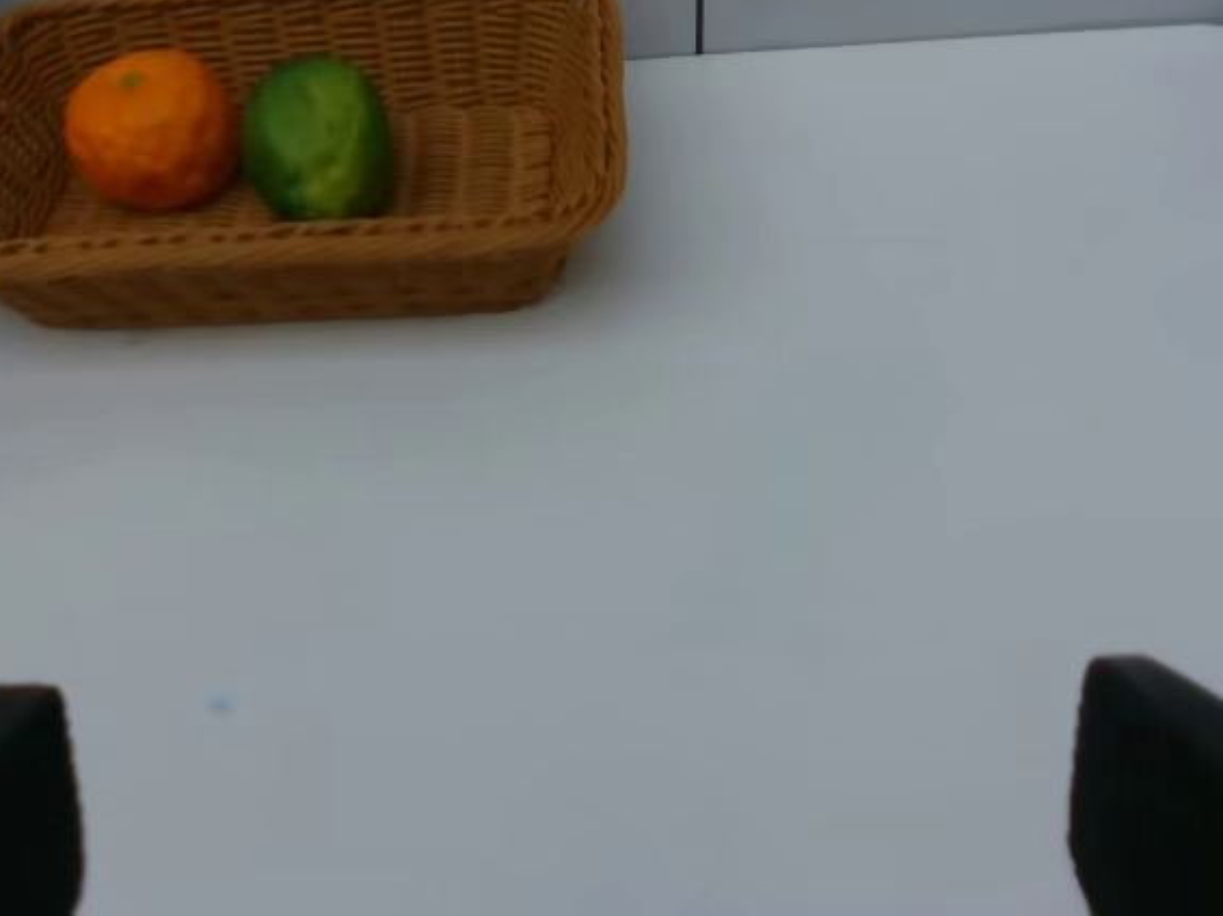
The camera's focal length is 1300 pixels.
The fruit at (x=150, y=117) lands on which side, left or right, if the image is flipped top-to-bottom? Left.
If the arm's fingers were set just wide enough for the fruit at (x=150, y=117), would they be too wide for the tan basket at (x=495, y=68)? No.
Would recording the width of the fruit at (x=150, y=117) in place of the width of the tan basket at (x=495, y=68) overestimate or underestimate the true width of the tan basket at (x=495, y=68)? Underestimate.
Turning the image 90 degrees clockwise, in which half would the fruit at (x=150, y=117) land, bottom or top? Top.
